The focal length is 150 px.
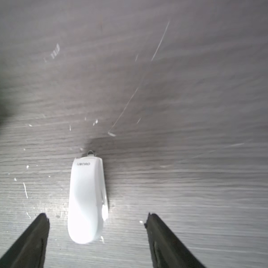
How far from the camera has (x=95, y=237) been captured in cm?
10.5

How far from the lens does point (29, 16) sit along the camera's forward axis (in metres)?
0.125

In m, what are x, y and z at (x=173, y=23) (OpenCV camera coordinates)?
(0.029, -0.080, 0.127)

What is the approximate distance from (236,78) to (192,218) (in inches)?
4.28

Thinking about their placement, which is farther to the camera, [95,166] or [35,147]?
[35,147]

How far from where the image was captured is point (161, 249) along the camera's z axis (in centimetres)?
8.0

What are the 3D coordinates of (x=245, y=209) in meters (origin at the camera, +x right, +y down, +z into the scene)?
(0.084, 0.055, 0.138)

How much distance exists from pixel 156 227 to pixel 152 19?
0.139 meters

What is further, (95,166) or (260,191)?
(260,191)

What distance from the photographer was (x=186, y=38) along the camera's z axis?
0.420 feet

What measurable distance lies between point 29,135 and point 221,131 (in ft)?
0.566

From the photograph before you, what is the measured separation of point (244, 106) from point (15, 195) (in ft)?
0.736

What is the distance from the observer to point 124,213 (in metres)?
0.140

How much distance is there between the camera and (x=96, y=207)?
0.351 feet

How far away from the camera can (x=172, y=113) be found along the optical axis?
5.23 inches

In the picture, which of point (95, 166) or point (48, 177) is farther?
point (48, 177)

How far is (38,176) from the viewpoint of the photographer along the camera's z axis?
5.44 inches
